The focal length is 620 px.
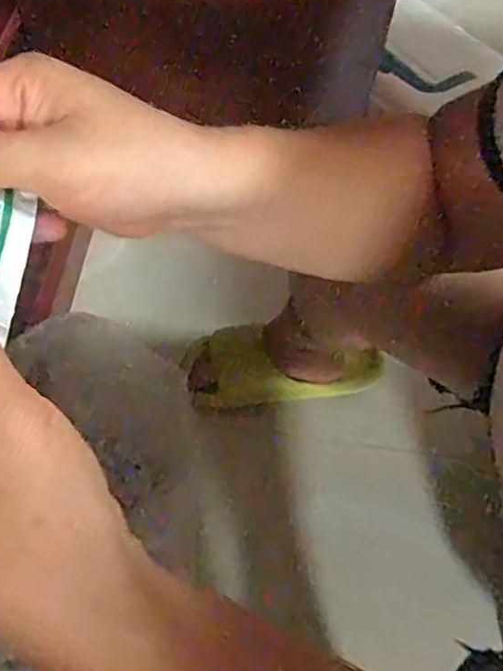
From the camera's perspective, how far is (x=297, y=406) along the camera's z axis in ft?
2.829

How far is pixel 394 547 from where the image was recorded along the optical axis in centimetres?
84.7

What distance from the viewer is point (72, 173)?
0.659 feet

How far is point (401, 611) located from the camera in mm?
818

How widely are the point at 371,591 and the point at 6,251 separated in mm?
716

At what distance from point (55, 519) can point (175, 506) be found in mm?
619

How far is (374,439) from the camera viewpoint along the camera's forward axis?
0.874m

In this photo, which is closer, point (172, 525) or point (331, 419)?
point (172, 525)

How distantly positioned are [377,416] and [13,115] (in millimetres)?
735

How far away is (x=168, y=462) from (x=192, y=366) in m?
0.117

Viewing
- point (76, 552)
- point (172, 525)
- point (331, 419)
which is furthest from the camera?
point (331, 419)

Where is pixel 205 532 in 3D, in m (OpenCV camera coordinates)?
(-0.062, 0.216, 0.783)

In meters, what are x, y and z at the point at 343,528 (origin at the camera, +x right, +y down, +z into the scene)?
(0.102, 0.220, 0.843)

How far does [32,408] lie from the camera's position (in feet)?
0.607

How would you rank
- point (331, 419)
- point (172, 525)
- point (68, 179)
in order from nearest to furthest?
point (68, 179), point (172, 525), point (331, 419)

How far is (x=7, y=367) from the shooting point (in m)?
0.185

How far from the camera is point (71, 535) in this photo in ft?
0.593

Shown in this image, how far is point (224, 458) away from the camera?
32.48 inches

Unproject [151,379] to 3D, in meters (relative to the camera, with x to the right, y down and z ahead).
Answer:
(-0.133, 0.049, 0.812)

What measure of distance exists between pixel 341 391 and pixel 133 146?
67.8 cm

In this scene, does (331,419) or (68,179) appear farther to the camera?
(331,419)

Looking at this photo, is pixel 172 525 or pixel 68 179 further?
pixel 172 525

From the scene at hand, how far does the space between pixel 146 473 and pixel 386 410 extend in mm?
321
